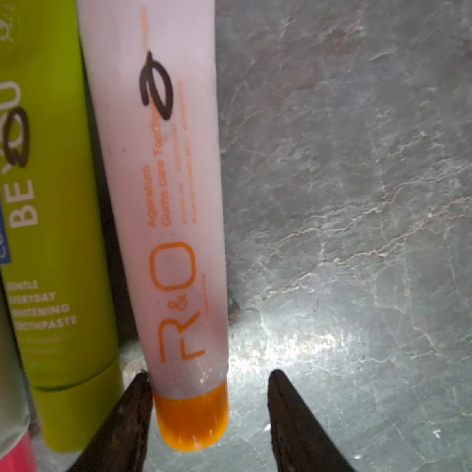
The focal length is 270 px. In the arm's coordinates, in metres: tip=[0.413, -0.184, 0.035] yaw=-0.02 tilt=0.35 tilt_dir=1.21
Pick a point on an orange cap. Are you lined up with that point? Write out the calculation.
Orange cap: pixel (190, 416)
Where the gripper would land: (210, 384)
Error right in the picture ≈ -0.008 m
Error up in the picture ≈ -0.005 m
Picture right, in the arm's axes = (cos(yaw), sin(yaw)) = (cos(-0.02), sin(-0.02)) = (1.000, -0.020)
Picture up, in the arm's axes = (-sin(yaw), cos(yaw)) = (0.020, 1.000)
Move = error right × picture right + error up × picture up = -0.008 × (1.000, -0.020) + (-0.005) × (0.020, 1.000) = (-0.008, -0.005) m
Goal = tip + move = (0.413, -0.184) + (-0.008, -0.005) = (0.405, -0.189) m
Distance to move = √((-0.008)² + (-0.005)²) = 0.009 m
Lined up (within 0.02 m)? 0.009 < 0.02, so yes
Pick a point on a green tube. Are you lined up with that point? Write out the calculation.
Green tube: pixel (47, 245)
Where the gripper would land: (210, 384)
Error right in the picture ≈ -0.050 m
Error up in the picture ≈ 0.049 m
Picture right, in the arm's axes = (cos(yaw), sin(yaw)) = (cos(-0.02), sin(-0.02)) = (1.000, -0.020)
Picture up, in the arm's axes = (-sin(yaw), cos(yaw)) = (0.020, 1.000)
Move = error right × picture right + error up × picture up = -0.050 × (1.000, -0.020) + 0.049 × (0.020, 1.000) = (-0.049, 0.050) m
Goal = tip + move = (0.413, -0.184) + (-0.049, 0.050) = (0.364, -0.134) m
Distance to move = √((-0.049)² + 0.050²) = 0.070 m
Lined up (within 0.02 m)? 0.070 ≥ 0.02, so no
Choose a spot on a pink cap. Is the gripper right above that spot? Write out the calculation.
Pink cap: pixel (19, 458)
Where the gripper would land: (210, 384)
Error right in the picture ≈ -0.069 m
Error up in the picture ≈ -0.026 m
Picture right, in the arm's axes = (cos(yaw), sin(yaw)) = (cos(-0.02), sin(-0.02)) = (1.000, -0.020)
Picture up, in the arm's axes = (-sin(yaw), cos(yaw)) = (0.020, 1.000)
Move = error right × picture right + error up × picture up = -0.069 × (1.000, -0.020) + (-0.026) × (0.020, 1.000) = (-0.070, -0.025) m
Goal = tip + move = (0.413, -0.184) + (-0.070, -0.025) = (0.343, -0.209) m
Distance to move = √((-0.070)² + (-0.025)²) = 0.074 m
Lined up (within 0.02 m)? 0.074 ≥ 0.02, so no
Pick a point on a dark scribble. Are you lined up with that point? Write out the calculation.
Dark scribble: pixel (159, 88)
Where the gripper would land: (210, 384)
Error right in the picture ≈ -0.015 m
Error up in the picture ≈ 0.092 m
Picture right, in the arm's axes = (cos(yaw), sin(yaw)) = (cos(-0.02), sin(-0.02)) = (1.000, -0.020)
Picture up, in the arm's axes = (-sin(yaw), cos(yaw)) = (0.020, 1.000)
Move = error right × picture right + error up × picture up = -0.015 × (1.000, -0.020) + 0.092 × (0.020, 1.000) = (-0.013, 0.092) m
Goal = tip + move = (0.413, -0.184) + (-0.013, 0.092) = (0.400, -0.092) m
Distance to move = √((-0.013)² + 0.092²) = 0.093 m
Lined up (within 0.02 m)? 0.093 ≥ 0.02, so no
